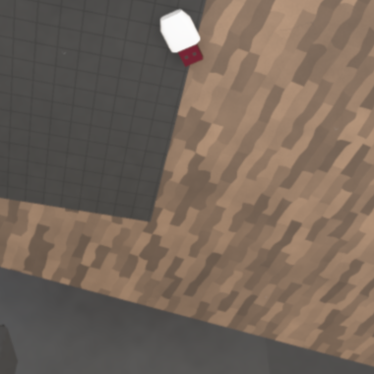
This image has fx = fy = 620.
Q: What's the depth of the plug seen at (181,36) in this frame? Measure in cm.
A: Roughly 36.1 centimetres
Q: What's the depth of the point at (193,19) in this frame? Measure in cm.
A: Roughly 36.2 centimetres
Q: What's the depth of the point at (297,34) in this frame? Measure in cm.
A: Roughly 36.9 centimetres
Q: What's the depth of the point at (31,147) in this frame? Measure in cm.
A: Roughly 42.2 centimetres
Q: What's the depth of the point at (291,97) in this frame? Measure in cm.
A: Roughly 39.7 centimetres
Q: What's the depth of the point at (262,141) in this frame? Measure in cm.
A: Roughly 41.9 centimetres
